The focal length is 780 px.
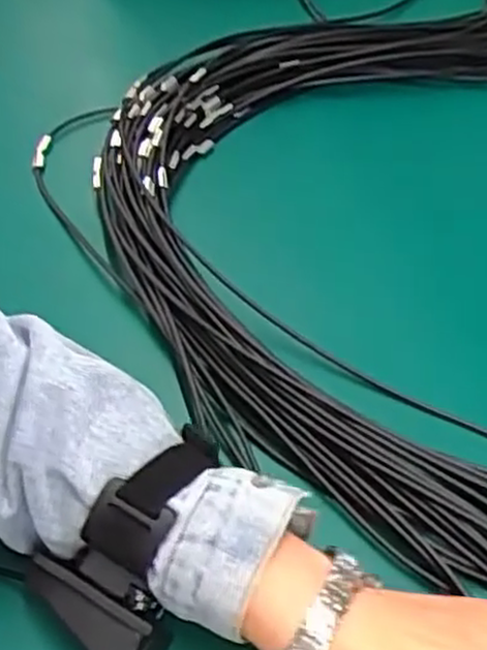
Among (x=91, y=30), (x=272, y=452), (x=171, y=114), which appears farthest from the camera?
(x=91, y=30)

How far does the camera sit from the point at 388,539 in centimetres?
40.0

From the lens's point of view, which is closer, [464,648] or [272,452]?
[464,648]

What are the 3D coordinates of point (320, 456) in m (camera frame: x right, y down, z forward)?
(0.042, 0.072, 0.425)

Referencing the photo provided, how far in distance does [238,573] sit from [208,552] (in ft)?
0.047

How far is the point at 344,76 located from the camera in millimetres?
654

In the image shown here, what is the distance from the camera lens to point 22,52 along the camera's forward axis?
771 mm

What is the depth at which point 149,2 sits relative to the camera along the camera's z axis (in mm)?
756

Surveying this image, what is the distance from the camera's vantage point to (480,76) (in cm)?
66.7

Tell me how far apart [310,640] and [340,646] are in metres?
0.012

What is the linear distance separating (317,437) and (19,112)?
517mm

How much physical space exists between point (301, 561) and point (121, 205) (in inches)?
11.38

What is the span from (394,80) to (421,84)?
2.2cm

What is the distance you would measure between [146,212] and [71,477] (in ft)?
0.755

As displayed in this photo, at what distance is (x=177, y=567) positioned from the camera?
0.312 m

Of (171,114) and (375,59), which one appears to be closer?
(171,114)

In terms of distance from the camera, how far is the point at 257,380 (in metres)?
0.443

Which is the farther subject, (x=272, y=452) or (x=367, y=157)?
(x=367, y=157)

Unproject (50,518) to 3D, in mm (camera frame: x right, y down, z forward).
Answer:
(-85, 85, 337)

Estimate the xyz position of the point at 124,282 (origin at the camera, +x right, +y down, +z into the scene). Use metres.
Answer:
(-0.074, -0.026, 0.492)

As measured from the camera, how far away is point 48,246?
0.849 m

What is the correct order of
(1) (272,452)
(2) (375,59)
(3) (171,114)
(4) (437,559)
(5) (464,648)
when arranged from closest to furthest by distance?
1. (5) (464,648)
2. (4) (437,559)
3. (1) (272,452)
4. (3) (171,114)
5. (2) (375,59)

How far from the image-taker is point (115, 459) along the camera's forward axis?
0.334 metres
